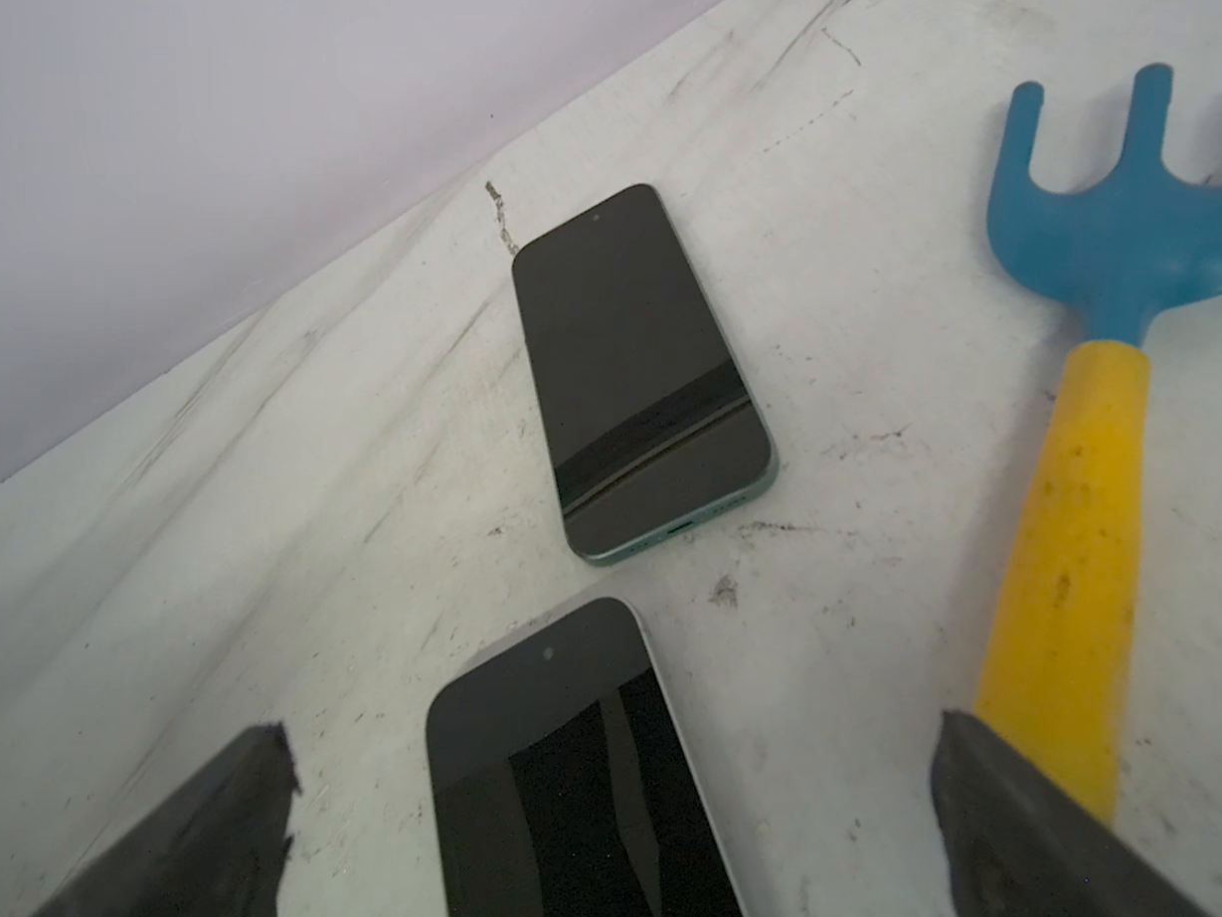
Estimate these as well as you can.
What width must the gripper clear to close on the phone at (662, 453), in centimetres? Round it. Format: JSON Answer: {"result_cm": 7}
